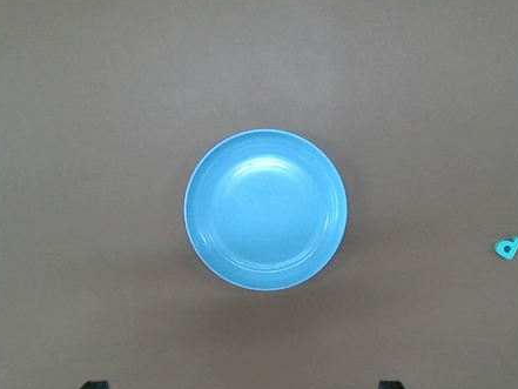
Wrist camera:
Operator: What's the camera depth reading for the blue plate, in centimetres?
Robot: 56.9
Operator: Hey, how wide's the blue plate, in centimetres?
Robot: 19.7
